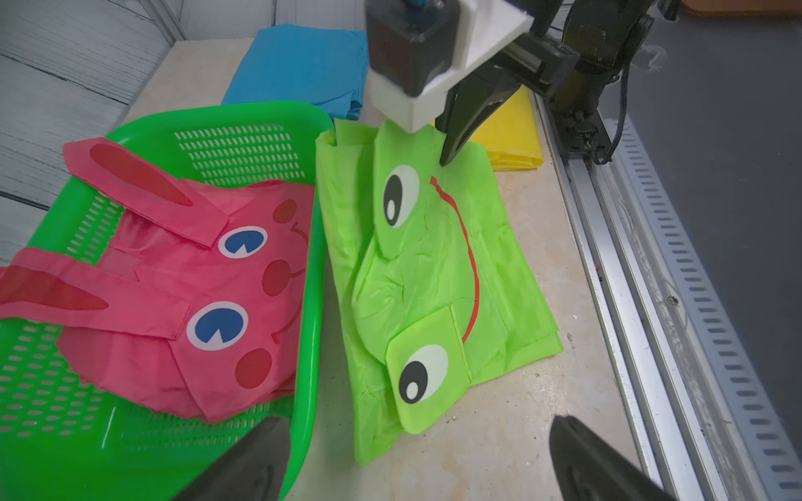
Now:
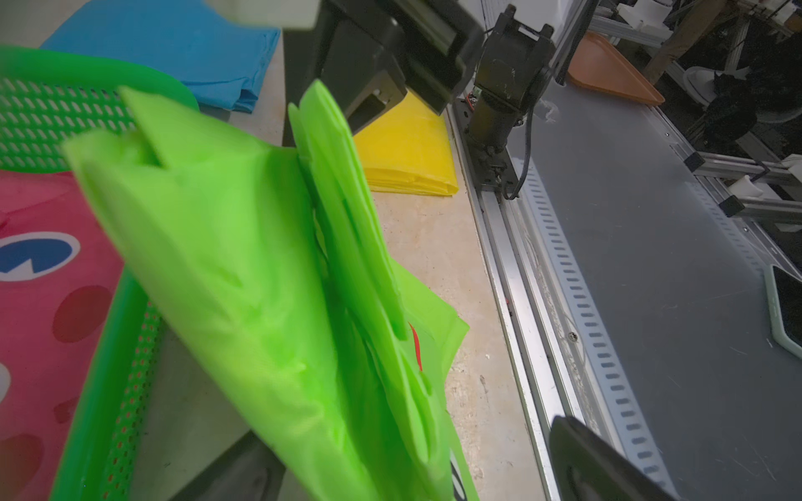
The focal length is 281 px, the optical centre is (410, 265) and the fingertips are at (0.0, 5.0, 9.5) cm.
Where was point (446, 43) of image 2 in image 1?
[535, 68]
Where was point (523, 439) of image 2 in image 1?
[611, 391]
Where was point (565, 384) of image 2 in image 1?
[662, 346]
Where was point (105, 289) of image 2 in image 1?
[285, 261]
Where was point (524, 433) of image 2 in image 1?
[613, 386]
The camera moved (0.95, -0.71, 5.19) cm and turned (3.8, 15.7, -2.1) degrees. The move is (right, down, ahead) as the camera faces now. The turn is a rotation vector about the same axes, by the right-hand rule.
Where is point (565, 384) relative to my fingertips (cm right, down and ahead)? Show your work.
Match in image 1: (662, 346)
Lens distortion: small, but non-square pixels can throw off triangulation
Estimated depth ≈ 27.6 cm
Right of the camera ≈ 15.2 cm
Down from the camera ≈ 10.9 cm
From the fingertips = (right, down, depth) - fingertips = (15.2, 10.9, 27.6) - (0.0, 5.0, 9.5) = (15.2, 5.9, 18.1) cm
Between the fingers? no
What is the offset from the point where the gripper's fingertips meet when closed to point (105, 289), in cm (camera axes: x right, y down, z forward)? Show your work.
Match in image 1: (285, 261)
Lens distortion: small
With the camera's turn undone = (285, 261) rotated by (-3.8, -15.7, 2.1) degrees = (177, 274)
Disparity in x = 177 - 105 = 72 px
Pixels from centre = 177 - 410 = -233 px
Depth = (focal length * move right - pixels from centre * move ahead) / disparity = (281 * 0.95 - (-233) * 5.19) / 72 = (266.95 - (-1209.27)) / 72 = 1476.22 / 72 = 20.5 cm
Right of the camera ≈ -22.4 cm
Down from the camera ≈ 1.6 cm
From the fingertips = (right, down, depth) - fingertips = (-22.4, 1.6, 20.5) - (0.0, 5.0, 9.5) = (-22.4, -3.4, 11.0) cm
Between the fingers? no
